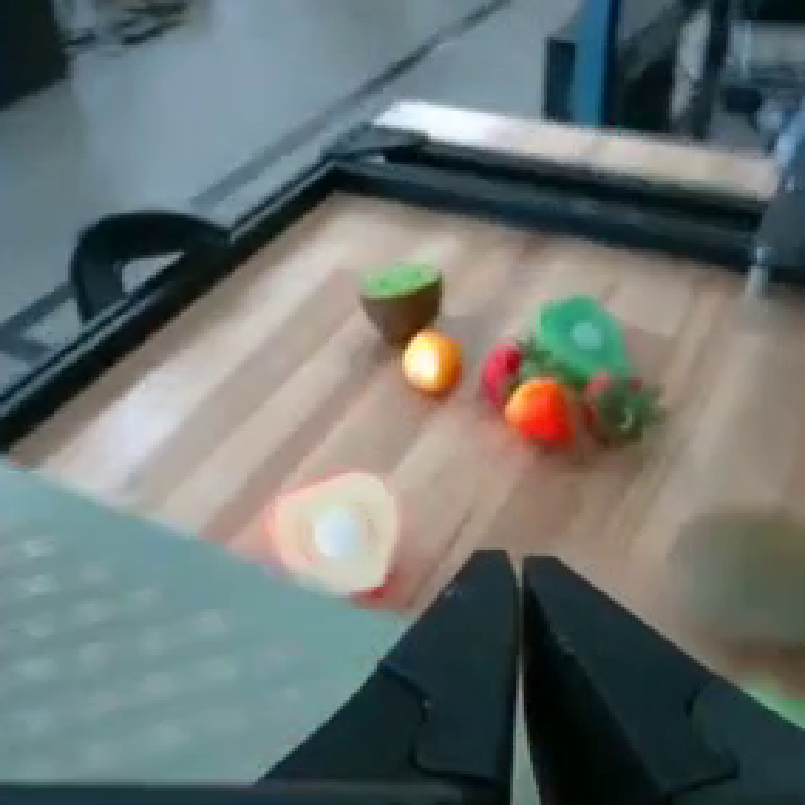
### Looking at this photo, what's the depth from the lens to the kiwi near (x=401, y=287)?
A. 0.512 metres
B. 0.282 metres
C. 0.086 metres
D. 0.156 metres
A

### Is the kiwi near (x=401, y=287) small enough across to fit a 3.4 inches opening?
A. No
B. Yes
B

